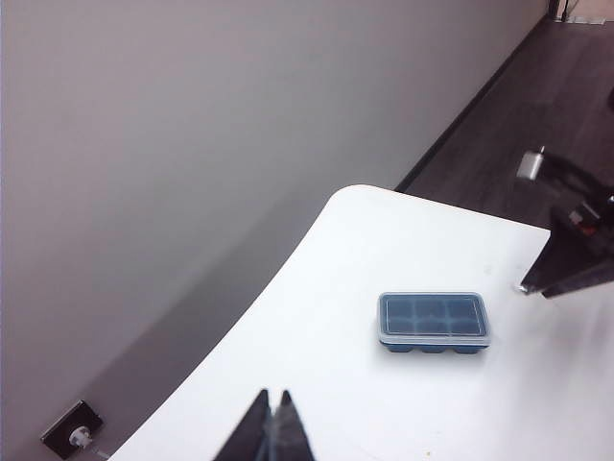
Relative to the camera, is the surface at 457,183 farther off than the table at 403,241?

Yes

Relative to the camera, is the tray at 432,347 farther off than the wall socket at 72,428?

No

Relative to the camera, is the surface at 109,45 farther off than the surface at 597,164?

No

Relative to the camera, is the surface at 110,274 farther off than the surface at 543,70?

No

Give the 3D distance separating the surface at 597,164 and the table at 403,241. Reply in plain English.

Close to 1605 mm.

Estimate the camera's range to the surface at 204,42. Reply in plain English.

Around 790 mm.

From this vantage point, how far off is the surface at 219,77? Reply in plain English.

Roughly 837 mm.

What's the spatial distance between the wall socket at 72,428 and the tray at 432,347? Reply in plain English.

It comes to 701 mm.

